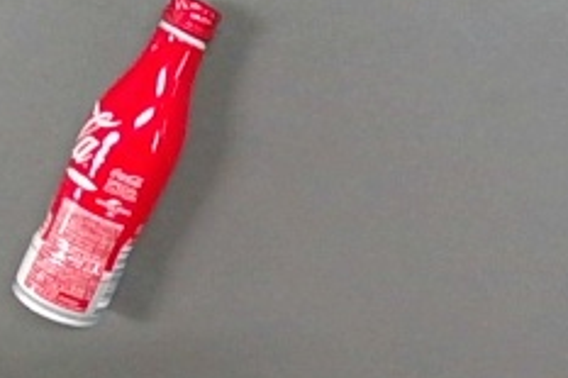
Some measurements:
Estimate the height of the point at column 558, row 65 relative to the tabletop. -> approx. 0 millimetres
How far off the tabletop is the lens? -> approx. 538 millimetres
